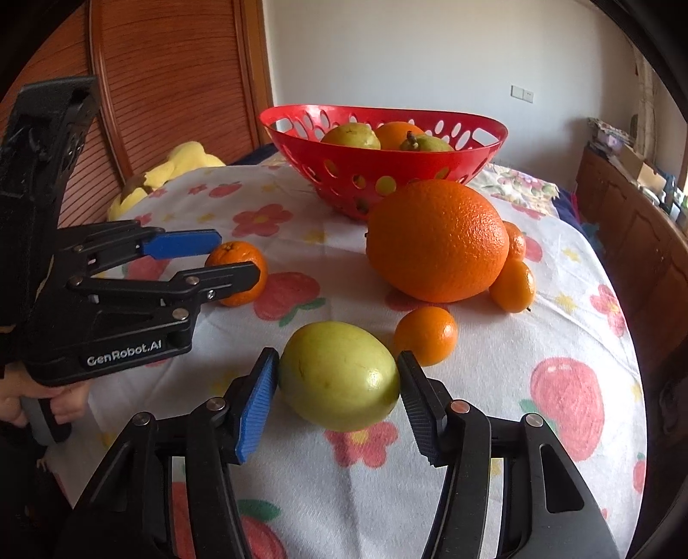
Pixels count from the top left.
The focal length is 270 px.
<question>Next, the distance between the point at x=228, y=177 and the point at x=416, y=205.
a: 473 millimeters b: 332 millimeters</question>
<answer>b: 332 millimeters</answer>
<question>Please compare the point at x=402, y=183 and the point at x=228, y=177 and say which is nearer to the camera.
a: the point at x=402, y=183 b: the point at x=228, y=177</question>
<answer>a: the point at x=402, y=183</answer>
<question>Let me know whether the point at x=223, y=219 is farther from the camera than 100 millimeters.
a: No b: Yes</question>
<answer>b: Yes</answer>
<question>As seen in the photo, which lies farther from the camera: the point at x=518, y=126 or the point at x=390, y=219?
a: the point at x=390, y=219 b: the point at x=518, y=126</question>
<answer>b: the point at x=518, y=126</answer>
<question>What's the length of the vector from the point at x=390, y=219 to the point at x=518, y=126?
a: 1218 millimeters b: 1982 millimeters</question>
<answer>b: 1982 millimeters</answer>
<question>What's the range from the camera to the point at x=121, y=384?
a: 367 millimeters b: 217 millimeters c: 128 millimeters</question>
<answer>c: 128 millimeters</answer>
<question>How far away does the point at x=416, y=205 sit from the point where this was shot?
a: 649 millimeters b: 1405 millimeters c: 139 millimeters d: 300 millimeters</question>
<answer>c: 139 millimeters</answer>
<question>How much distance lies between the point at x=223, y=219 and the point at x=121, y=384, point to point?
a: 201 millimeters b: 324 millimeters</question>
<answer>a: 201 millimeters</answer>
